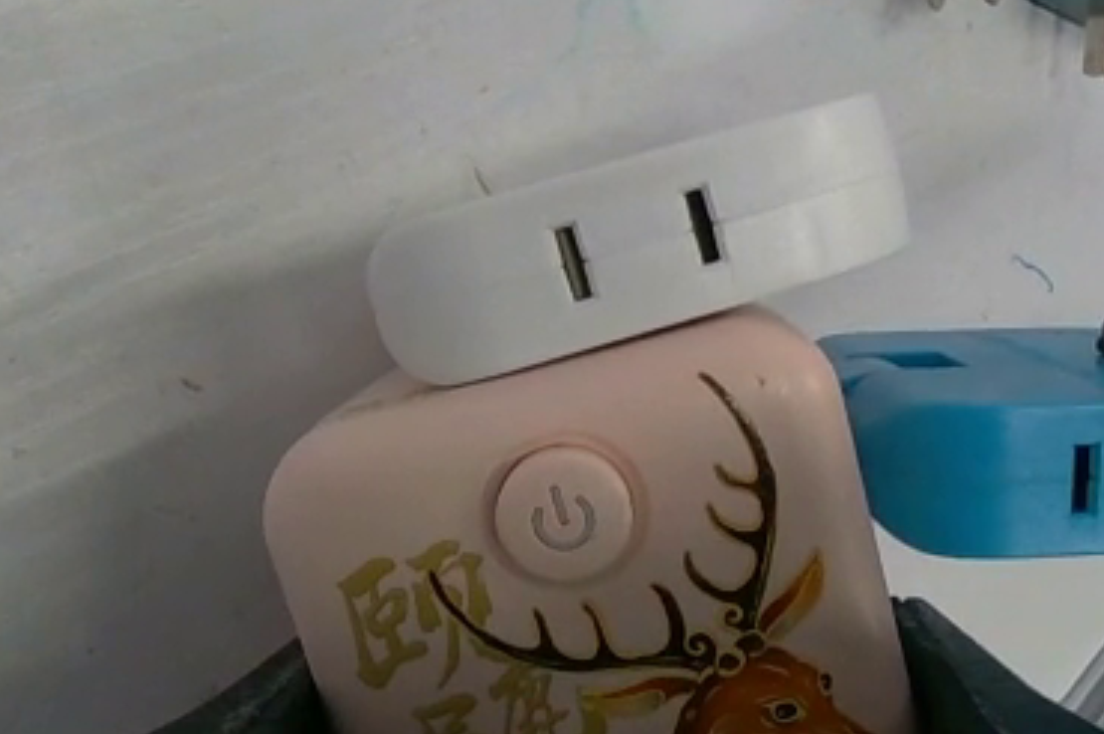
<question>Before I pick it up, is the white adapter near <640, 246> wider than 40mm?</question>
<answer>no</answer>
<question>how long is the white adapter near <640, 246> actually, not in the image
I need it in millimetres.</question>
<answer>approx. 53mm</answer>
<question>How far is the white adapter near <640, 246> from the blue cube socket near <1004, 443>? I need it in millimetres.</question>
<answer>approx. 41mm</answer>
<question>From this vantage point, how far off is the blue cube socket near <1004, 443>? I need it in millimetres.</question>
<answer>approx. 115mm</answer>
